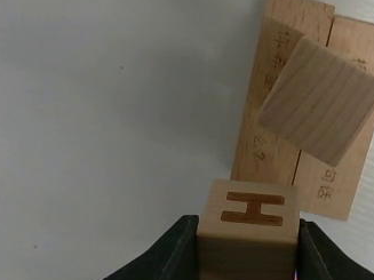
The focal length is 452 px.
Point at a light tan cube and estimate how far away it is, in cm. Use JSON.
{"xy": [247, 239], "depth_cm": 12.4}
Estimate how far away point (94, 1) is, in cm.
17.6
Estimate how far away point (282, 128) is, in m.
0.14
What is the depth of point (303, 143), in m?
0.14
